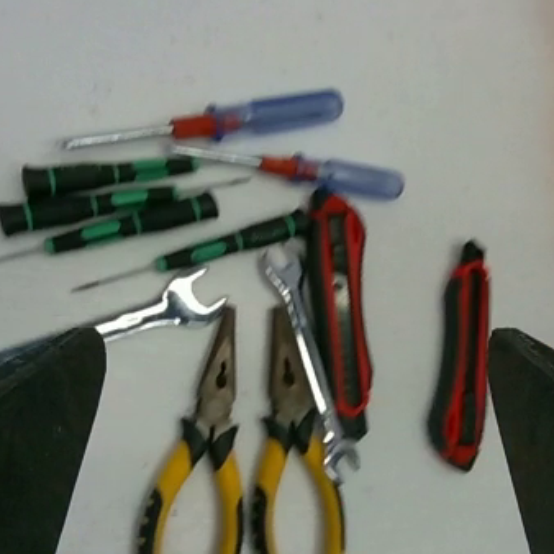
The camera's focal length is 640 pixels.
### Were the photo printed and hung upside down on a wall, which of the wrench at (284, 274) or the pliers at (210, 433) would be seen nearer the floor?
[A] the pliers
[B] the wrench
B

### As the camera sees it, are both 'the gripper isn't right of the pliers at (210, 433)' and 'the pliers at (210, 433) isn't left of the gripper' true?
[A] no
[B] yes
A

### If the photo were a map with north at the top, would the pliers at (210, 433) be south of the wrench at (284, 274)?
[A] yes
[B] no
A

